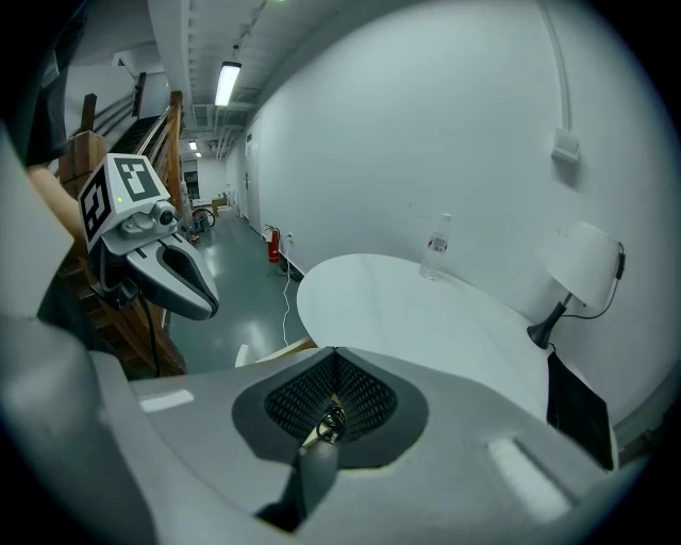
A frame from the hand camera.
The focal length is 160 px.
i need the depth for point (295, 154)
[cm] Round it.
129 centimetres
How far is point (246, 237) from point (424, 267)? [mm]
2941 millimetres
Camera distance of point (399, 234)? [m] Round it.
0.74 metres
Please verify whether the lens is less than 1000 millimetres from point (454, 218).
yes
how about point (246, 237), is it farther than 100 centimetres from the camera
yes
